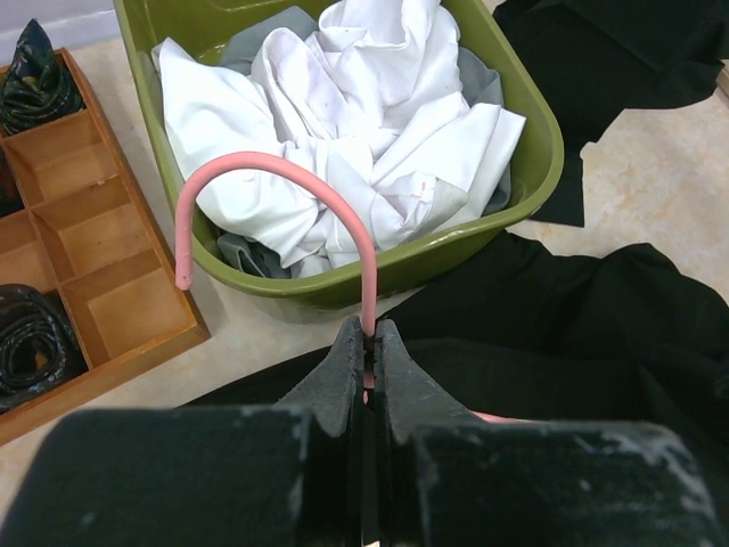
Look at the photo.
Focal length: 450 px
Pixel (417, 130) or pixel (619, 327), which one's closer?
Closer: pixel (417, 130)
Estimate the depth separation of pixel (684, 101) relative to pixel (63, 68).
Just about 10.7 cm.
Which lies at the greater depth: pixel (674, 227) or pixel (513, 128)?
I think pixel (674, 227).
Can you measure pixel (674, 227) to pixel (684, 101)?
approx 18.9 cm
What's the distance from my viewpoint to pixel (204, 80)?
32.0 cm from the camera.
